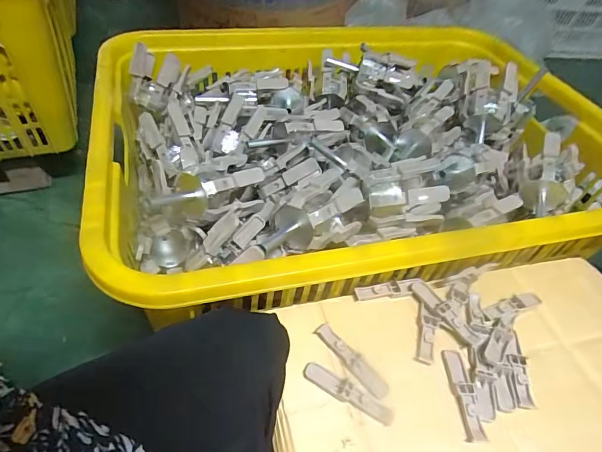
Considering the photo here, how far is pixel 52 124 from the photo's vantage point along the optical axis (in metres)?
0.80

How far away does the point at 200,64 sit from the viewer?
0.78 meters

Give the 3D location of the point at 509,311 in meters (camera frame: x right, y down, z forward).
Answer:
(0.262, 0.109, 0.510)

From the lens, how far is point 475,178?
0.61 m

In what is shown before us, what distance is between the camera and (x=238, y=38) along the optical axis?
2.482 feet

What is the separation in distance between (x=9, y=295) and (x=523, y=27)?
1.86 metres

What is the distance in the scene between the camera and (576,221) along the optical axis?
1.621 feet

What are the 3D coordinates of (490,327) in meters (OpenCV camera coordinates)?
(0.230, 0.124, 0.490)

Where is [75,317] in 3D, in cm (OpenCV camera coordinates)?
(-45.0, 18.3, 74.5)

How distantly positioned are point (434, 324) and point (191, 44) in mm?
639

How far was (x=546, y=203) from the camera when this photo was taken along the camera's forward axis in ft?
2.02

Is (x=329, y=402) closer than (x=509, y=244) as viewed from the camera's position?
Yes

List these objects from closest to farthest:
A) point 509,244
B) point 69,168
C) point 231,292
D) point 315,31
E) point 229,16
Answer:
1. point 231,292
2. point 509,244
3. point 315,31
4. point 69,168
5. point 229,16

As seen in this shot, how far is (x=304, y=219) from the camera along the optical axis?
0.48 meters

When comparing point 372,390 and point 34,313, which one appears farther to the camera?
point 34,313

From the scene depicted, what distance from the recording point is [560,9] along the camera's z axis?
172.5cm

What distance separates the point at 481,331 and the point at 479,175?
24.8 centimetres

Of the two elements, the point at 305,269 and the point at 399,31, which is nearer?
the point at 305,269

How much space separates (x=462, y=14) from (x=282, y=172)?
1443mm

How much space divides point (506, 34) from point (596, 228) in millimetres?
1376

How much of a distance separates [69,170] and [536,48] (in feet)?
5.66

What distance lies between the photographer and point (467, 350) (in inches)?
18.65

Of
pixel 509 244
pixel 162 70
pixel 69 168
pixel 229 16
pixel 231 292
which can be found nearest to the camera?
pixel 231 292
